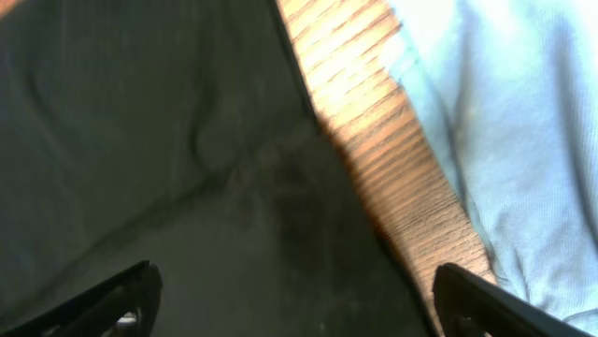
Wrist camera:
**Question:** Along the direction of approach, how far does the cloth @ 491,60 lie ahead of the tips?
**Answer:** 0.046m

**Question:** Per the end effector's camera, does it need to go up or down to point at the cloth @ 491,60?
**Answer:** up

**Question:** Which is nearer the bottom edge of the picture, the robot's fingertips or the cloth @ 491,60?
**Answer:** the robot's fingertips

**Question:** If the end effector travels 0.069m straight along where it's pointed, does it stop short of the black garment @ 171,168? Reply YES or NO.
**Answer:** YES

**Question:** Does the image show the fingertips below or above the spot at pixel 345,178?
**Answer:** below

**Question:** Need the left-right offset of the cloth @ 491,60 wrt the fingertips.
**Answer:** right by 0.072m

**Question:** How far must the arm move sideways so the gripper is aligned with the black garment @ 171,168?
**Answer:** left by 0.079m

